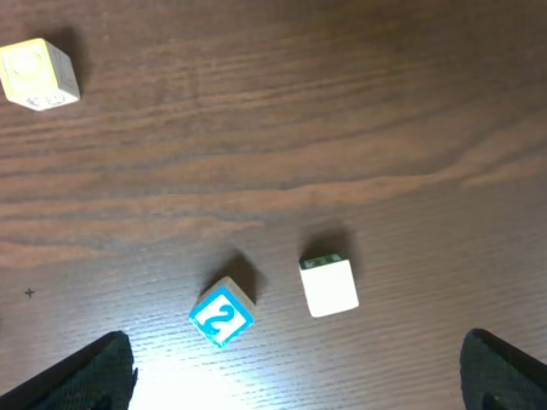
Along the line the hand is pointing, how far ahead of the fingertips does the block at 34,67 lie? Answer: 6.5 inches
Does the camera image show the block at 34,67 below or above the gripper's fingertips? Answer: above
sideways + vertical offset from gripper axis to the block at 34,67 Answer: left by 5.8 inches and up by 2.2 inches
